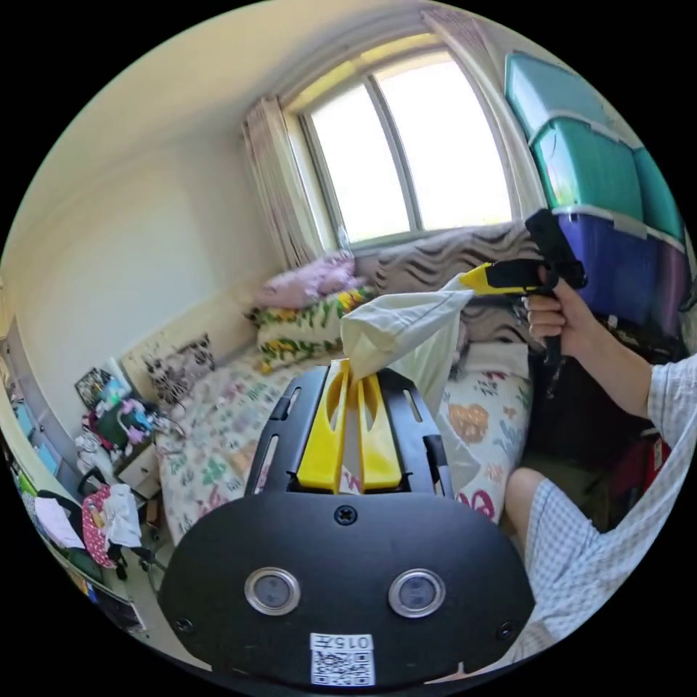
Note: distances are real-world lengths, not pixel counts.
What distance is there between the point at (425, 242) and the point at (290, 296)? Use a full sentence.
From the point at (425, 242) to the point at (290, 296) it is 112.5 cm.

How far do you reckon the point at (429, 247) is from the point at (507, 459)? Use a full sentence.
Going straight from the point at (429, 247) to the point at (507, 459) covers 120.4 cm.

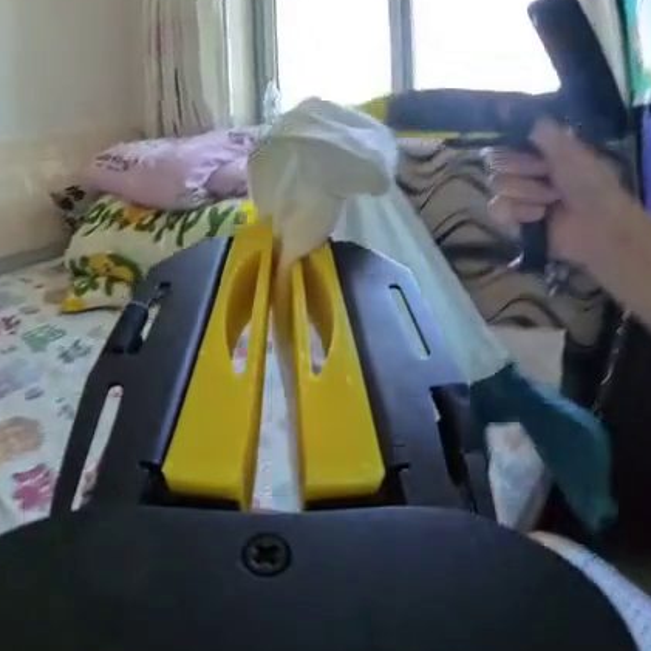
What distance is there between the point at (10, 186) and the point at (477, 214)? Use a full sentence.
From the point at (10, 186) to the point at (477, 214) it is 240.9 cm.

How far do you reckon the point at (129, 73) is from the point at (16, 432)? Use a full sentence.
Going straight from the point at (129, 73) to the point at (16, 432) covers 243.0 cm.

